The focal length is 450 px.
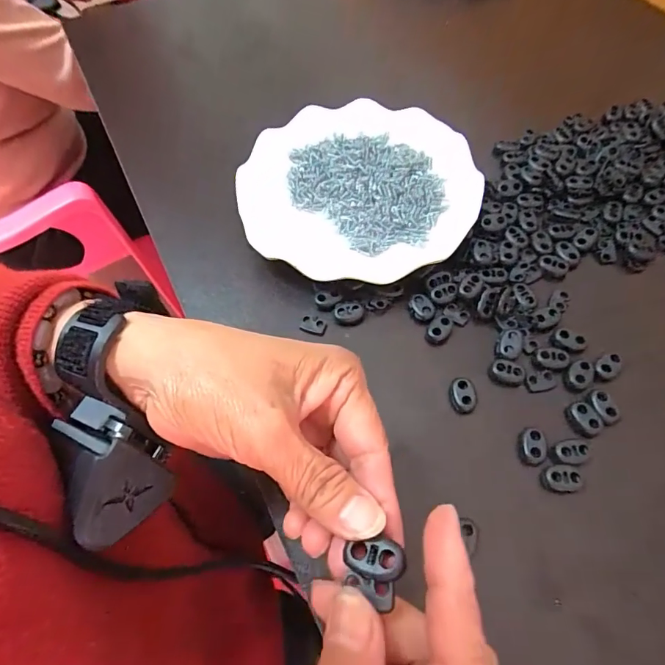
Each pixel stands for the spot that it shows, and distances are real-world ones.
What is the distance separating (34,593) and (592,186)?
1.340ft

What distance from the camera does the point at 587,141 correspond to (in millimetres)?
368

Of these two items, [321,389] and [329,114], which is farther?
[329,114]

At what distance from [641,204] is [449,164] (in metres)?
0.149

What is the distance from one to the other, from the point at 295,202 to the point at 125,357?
0.219m

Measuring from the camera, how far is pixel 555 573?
0.235 meters

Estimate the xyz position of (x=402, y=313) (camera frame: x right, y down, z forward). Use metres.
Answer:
(0.049, -0.014, 0.312)

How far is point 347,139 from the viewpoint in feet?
1.223

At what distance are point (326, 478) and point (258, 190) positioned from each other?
10.16 inches

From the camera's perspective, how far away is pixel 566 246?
1.060 feet

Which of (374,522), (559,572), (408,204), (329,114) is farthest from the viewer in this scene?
(329,114)

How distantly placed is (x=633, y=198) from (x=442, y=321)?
0.627 ft

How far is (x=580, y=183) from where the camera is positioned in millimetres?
346

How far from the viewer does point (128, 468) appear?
6.74 inches

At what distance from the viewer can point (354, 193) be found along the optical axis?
34.9 centimetres

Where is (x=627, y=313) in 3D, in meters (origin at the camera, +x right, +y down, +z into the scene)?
(0.200, -0.013, 0.302)

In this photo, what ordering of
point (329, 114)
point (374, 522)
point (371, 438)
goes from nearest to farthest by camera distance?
point (374, 522) < point (371, 438) < point (329, 114)

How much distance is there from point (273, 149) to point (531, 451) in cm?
29.1

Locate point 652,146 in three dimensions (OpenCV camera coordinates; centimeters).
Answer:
(26.0, -15.1, 36.3)

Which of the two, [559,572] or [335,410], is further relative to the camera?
[559,572]

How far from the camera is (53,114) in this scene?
758 millimetres

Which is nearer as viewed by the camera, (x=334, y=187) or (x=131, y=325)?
(x=131, y=325)

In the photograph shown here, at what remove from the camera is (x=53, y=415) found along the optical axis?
0.205 meters
